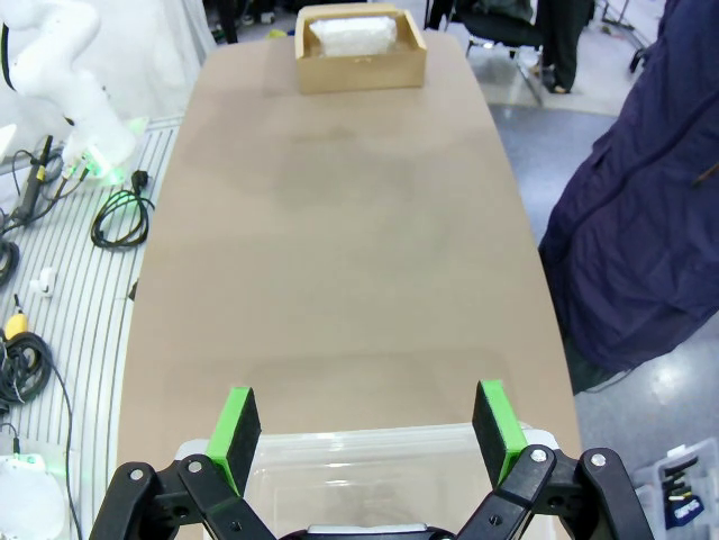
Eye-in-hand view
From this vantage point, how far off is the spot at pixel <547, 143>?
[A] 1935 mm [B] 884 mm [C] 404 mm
[A]
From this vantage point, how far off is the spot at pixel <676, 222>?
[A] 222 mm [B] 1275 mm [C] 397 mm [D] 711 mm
[C]
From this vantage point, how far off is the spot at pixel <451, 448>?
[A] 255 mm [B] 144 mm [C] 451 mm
[C]
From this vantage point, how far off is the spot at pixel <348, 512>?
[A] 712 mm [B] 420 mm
[B]
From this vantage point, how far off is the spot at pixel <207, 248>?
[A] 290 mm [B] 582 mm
[B]
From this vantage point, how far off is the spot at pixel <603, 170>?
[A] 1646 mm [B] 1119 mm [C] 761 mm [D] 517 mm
[D]
